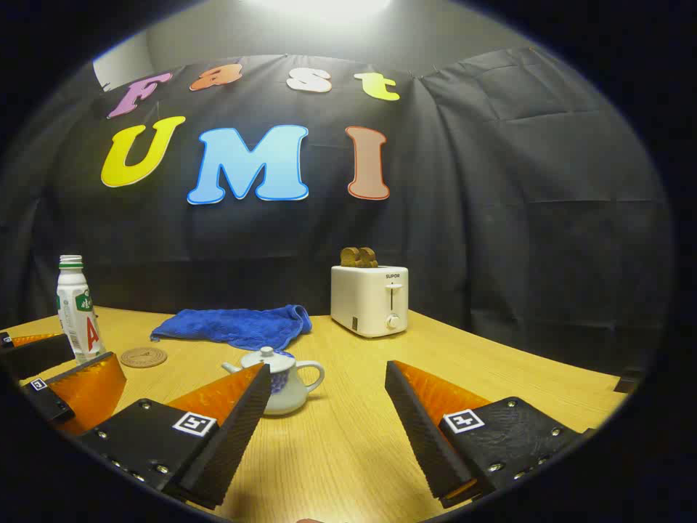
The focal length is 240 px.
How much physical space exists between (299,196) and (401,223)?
358 millimetres

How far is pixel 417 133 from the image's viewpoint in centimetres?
79.6

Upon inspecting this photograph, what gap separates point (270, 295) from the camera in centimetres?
67.3

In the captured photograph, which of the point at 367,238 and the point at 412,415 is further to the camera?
the point at 367,238

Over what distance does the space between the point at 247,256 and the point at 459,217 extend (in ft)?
2.337

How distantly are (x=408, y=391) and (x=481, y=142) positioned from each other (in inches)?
37.81

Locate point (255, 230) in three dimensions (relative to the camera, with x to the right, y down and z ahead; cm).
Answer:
(-27.7, -10.8, 65.3)

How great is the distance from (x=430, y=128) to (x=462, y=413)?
1.044 meters

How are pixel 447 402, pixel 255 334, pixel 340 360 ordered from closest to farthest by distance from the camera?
pixel 447 402 → pixel 340 360 → pixel 255 334

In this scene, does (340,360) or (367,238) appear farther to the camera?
(367,238)

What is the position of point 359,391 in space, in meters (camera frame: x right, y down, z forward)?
(0.023, 0.223, 0.303)

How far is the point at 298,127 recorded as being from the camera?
670mm

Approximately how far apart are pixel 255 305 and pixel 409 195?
0.679 m

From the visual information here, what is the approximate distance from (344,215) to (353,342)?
435 millimetres

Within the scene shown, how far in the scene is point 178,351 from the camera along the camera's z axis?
0.341 metres

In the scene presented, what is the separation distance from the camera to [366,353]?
1.456 ft

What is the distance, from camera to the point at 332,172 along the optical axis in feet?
2.320

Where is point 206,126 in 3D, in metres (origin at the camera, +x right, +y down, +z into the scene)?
(-0.528, -0.614, 0.630)

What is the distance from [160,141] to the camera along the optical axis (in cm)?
54.9

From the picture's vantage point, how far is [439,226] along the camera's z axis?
76.2 cm

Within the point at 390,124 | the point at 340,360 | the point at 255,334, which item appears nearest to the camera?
the point at 340,360

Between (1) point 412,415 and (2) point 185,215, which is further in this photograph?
(2) point 185,215

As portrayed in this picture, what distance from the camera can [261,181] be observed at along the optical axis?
2.160ft
